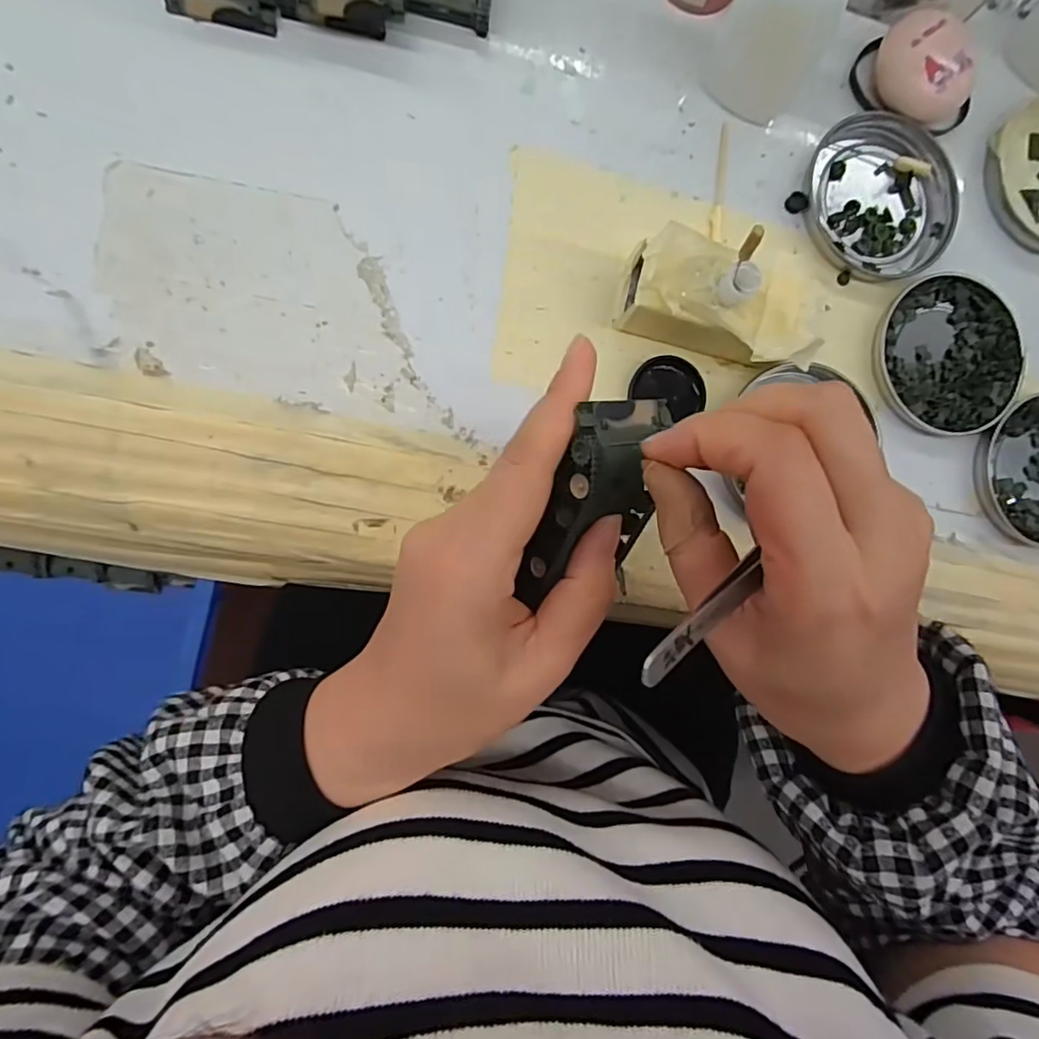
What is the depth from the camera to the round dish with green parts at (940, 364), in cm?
29.3
